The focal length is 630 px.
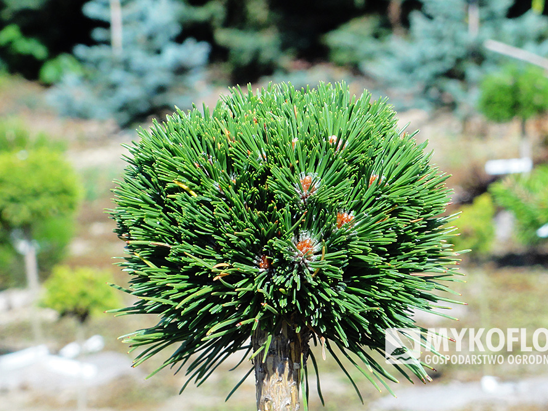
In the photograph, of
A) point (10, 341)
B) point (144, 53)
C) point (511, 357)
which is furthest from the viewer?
point (144, 53)

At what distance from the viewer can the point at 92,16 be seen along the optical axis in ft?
59.8

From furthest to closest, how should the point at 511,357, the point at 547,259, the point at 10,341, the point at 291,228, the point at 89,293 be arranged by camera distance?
the point at 547,259, the point at 10,341, the point at 511,357, the point at 89,293, the point at 291,228

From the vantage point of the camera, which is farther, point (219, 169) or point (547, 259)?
point (547, 259)

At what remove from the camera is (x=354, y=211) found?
161 cm

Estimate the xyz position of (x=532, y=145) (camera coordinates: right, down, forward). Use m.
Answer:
(5.19, -1.19, 12.83)

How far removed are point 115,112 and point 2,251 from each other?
9.02m

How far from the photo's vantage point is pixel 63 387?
23.0 feet

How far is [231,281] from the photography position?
164cm

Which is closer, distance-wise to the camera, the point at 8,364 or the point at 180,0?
the point at 8,364

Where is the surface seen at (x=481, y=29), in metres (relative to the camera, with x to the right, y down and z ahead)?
(4.91, -4.16, 15.23)

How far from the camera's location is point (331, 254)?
1551mm

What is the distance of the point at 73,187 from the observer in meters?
7.66

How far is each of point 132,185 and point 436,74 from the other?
48.0 feet

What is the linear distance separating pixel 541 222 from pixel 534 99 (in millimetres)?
4163

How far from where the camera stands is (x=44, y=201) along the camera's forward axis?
24.2ft

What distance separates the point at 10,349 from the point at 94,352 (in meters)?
1.28

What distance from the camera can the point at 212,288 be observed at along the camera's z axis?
5.20 feet

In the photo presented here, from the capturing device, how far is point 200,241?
1.63 m

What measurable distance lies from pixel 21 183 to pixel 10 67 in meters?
15.7

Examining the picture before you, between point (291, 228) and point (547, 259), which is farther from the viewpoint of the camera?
point (547, 259)

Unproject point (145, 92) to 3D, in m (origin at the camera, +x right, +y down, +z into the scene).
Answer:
(-3.40, -2.97, 16.86)

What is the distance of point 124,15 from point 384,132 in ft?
56.6
